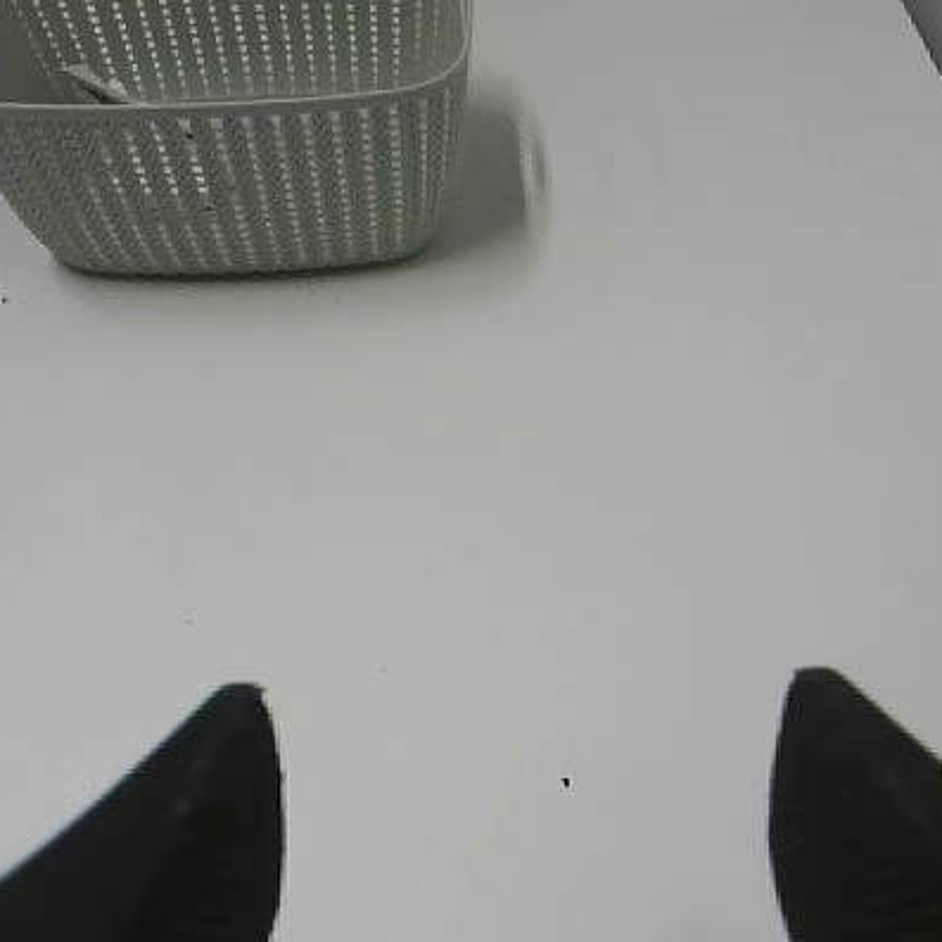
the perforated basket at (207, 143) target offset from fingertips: Left by 11.4 centimetres, then up by 2.2 centimetres, then forward by 36.1 centimetres
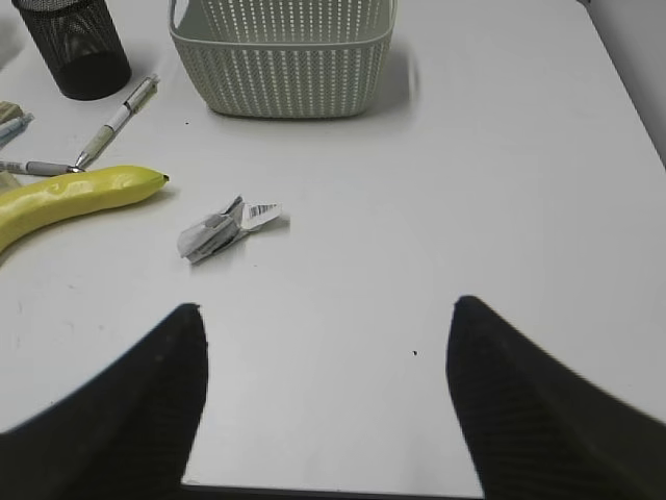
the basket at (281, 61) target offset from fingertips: Left by 3.6 centimetres, then up by 2.2 centimetres, then forward by 37.4 centimetres
